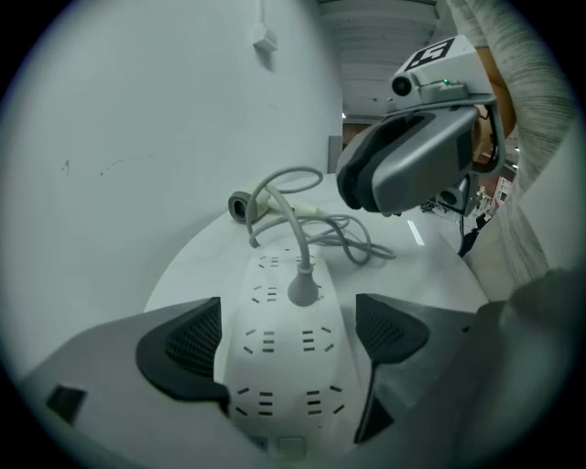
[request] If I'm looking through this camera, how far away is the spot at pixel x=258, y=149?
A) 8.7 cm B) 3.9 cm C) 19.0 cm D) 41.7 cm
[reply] D
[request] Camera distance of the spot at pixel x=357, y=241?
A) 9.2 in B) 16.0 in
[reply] A
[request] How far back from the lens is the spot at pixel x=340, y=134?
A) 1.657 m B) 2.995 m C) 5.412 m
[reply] A
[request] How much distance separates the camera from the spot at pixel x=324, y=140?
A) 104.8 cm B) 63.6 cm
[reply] A
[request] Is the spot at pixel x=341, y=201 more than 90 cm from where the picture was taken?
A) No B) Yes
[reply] A
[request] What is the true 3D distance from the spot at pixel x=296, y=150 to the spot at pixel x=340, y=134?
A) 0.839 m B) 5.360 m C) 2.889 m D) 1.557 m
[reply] D
